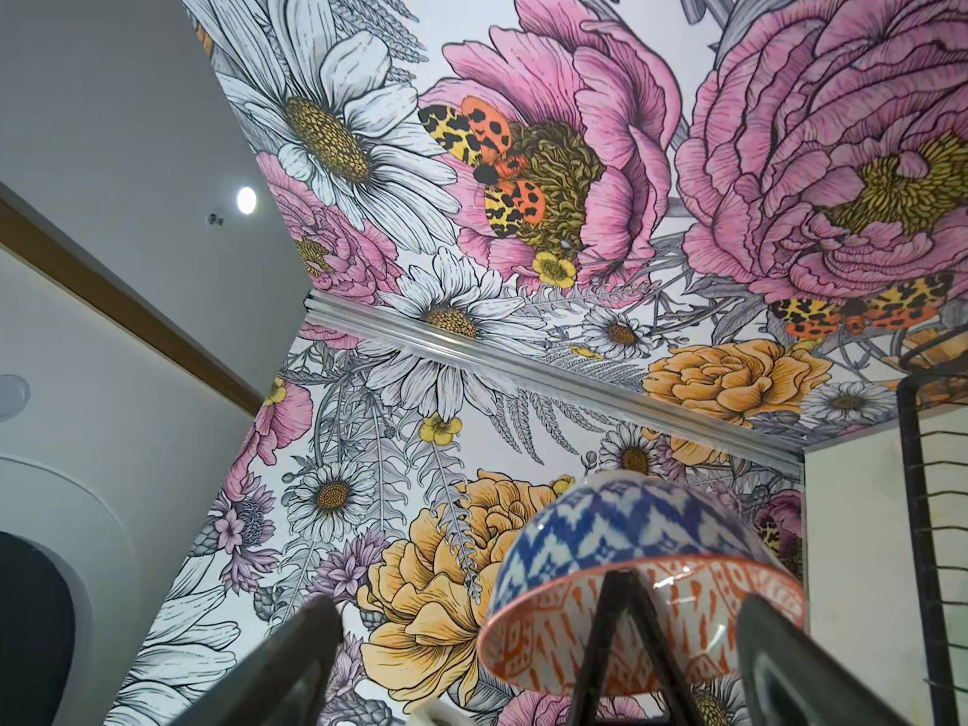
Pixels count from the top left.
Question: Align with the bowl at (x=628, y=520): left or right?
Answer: right

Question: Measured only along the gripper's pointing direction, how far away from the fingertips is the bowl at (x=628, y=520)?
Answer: around 3.1 centimeters

